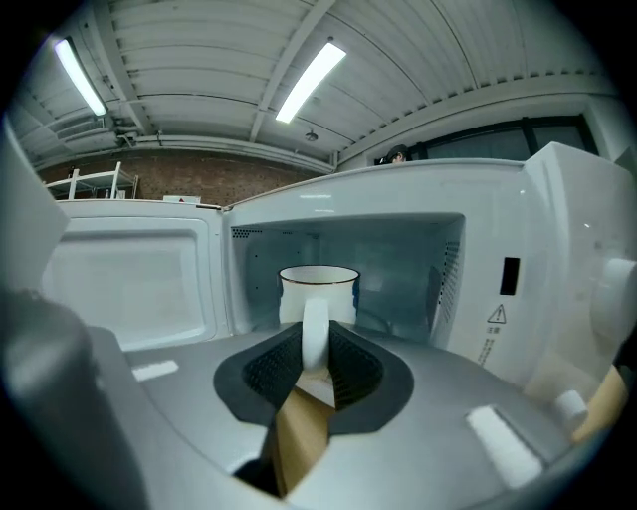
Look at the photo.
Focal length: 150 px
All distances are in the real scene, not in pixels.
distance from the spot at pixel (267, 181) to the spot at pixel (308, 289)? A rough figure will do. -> About 3.1 m
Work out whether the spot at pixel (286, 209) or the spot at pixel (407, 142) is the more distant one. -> The spot at pixel (407, 142)
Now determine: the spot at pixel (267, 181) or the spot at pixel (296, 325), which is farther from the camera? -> The spot at pixel (267, 181)
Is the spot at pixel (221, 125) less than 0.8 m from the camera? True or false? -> False
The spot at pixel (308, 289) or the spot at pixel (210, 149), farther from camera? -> The spot at pixel (210, 149)
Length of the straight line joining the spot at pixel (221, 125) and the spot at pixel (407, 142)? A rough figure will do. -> About 3.1 m
